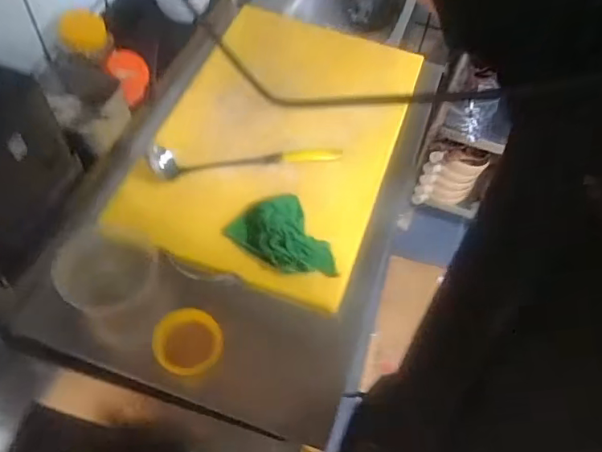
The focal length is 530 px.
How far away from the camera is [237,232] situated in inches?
32.95

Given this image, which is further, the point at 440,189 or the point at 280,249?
the point at 440,189

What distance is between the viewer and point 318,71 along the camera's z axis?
1055 mm

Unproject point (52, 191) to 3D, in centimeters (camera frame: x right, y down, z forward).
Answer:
(-30.0, -4.2, 64.1)

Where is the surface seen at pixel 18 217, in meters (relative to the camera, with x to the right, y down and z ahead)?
(-0.334, -0.010, 0.628)

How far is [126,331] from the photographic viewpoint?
0.811m

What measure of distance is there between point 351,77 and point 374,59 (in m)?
0.058

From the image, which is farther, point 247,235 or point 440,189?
point 440,189

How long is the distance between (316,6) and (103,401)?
1168 millimetres

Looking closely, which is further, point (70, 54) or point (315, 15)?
point (315, 15)

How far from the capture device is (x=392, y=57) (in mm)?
1070

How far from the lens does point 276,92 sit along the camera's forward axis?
1025 mm

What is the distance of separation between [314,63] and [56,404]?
743mm

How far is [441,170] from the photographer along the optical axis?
1.485m

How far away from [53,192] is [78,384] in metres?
0.259

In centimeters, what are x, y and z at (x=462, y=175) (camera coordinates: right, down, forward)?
(45.4, -14.1, 149.1)

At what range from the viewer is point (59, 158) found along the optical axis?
634 mm

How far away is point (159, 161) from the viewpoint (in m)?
0.858

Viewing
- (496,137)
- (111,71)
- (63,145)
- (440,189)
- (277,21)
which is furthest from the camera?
(440,189)

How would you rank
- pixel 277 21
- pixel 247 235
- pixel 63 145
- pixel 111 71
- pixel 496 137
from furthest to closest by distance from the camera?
pixel 496 137
pixel 277 21
pixel 247 235
pixel 111 71
pixel 63 145

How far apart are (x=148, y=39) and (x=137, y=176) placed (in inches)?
9.82

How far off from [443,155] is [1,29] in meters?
1.111

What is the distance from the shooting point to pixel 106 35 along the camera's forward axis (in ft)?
2.377
